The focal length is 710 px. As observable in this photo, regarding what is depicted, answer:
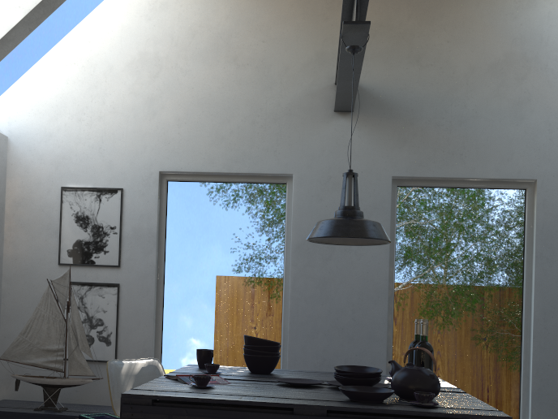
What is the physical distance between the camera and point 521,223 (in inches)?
202

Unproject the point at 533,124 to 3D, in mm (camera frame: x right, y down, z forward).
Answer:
(1755, -569, 5140)

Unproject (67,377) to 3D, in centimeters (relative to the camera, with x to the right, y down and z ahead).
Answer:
(-144, 113, 463)

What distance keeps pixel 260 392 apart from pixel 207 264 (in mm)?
2280

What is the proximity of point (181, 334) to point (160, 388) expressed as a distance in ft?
7.19

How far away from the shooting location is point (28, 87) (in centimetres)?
536

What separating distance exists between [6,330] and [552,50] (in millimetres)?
4401

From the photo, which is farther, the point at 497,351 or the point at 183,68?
the point at 183,68

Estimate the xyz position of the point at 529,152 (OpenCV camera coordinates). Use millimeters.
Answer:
(1726, -380, 5113)

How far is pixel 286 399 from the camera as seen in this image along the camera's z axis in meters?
2.81

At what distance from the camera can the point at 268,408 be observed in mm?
2751

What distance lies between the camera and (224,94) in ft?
17.3

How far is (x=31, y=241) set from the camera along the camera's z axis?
5202 millimetres

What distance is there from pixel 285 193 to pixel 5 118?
2.18 m

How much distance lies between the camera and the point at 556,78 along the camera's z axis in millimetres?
5177

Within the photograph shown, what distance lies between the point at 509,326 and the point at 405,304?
0.73 metres

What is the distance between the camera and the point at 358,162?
516cm

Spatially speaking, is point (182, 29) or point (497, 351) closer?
point (497, 351)

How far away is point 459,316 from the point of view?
505cm

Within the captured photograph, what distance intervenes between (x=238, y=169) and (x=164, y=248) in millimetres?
796
